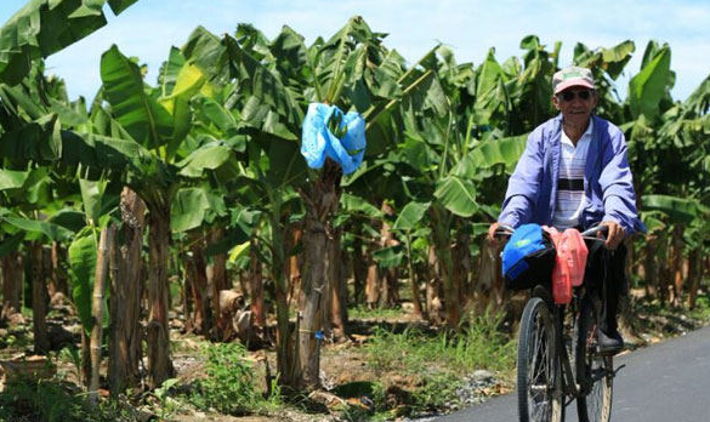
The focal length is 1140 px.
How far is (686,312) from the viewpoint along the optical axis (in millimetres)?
23919

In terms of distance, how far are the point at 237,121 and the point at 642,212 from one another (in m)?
9.37

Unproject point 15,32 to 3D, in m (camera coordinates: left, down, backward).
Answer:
(2.23, -1.18, -7.55)

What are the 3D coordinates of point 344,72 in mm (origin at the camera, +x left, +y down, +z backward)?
(100, -1274, -10508)

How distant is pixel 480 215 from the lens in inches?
675

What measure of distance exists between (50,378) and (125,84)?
8.34 feet

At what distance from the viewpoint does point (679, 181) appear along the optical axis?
19.5 m

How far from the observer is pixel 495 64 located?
16.6 metres

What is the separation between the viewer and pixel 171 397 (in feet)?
31.5

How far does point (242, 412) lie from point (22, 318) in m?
9.41

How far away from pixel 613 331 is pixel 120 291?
3.97 meters

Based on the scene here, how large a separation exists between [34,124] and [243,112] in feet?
8.86

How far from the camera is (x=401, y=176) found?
52.1ft

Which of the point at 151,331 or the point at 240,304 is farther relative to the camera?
the point at 240,304

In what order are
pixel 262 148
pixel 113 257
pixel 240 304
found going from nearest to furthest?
1. pixel 113 257
2. pixel 262 148
3. pixel 240 304

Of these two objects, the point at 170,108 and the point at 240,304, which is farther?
the point at 240,304

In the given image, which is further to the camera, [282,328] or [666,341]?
[666,341]

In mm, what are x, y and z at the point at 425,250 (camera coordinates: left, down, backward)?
(-1174, 658, -19086)

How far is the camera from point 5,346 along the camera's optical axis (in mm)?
14910

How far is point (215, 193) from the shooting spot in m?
12.2

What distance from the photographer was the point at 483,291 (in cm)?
1641

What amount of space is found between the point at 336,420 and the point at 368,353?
4.71m

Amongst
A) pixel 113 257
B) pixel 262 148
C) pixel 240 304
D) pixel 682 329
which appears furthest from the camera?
pixel 682 329
